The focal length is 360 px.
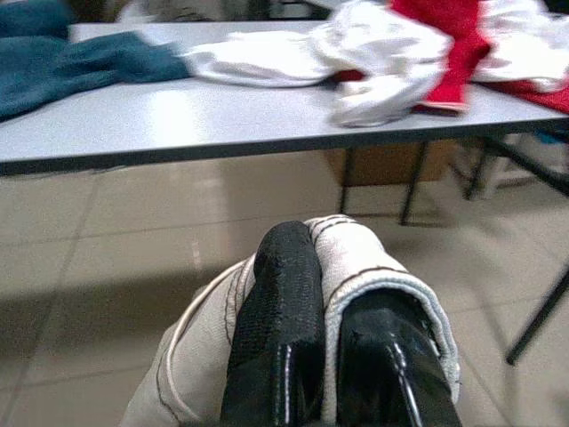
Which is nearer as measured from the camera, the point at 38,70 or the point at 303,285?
the point at 303,285

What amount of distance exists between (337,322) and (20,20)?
60.2 cm

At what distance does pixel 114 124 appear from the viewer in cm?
36.9

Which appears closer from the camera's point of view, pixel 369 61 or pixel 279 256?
pixel 279 256

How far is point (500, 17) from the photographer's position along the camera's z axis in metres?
0.536

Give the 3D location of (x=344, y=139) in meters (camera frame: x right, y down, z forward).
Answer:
(0.056, -0.072, 0.358)

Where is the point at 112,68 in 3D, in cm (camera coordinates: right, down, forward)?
(-22.6, -18.6, 46.4)

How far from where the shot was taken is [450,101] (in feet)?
1.298

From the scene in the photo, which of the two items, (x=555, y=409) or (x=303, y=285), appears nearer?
(x=303, y=285)

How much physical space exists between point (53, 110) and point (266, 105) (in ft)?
0.761

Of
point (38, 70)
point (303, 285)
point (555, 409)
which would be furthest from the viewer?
point (555, 409)

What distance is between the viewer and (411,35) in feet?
1.317

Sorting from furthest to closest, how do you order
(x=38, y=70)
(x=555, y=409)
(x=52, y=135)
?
(x=555, y=409) > (x=38, y=70) > (x=52, y=135)

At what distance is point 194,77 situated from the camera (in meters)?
0.490

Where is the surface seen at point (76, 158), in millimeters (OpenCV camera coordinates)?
(-181, -46, 308)

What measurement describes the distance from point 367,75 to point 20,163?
0.358m

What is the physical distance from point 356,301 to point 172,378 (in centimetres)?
7.0

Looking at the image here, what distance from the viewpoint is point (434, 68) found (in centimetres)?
37.6

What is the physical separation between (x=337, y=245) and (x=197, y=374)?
5.5 centimetres

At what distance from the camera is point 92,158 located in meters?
0.309

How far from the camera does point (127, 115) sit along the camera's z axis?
385mm

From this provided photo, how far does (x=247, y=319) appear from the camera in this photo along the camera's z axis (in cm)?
6.3

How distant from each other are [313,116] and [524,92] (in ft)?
0.941
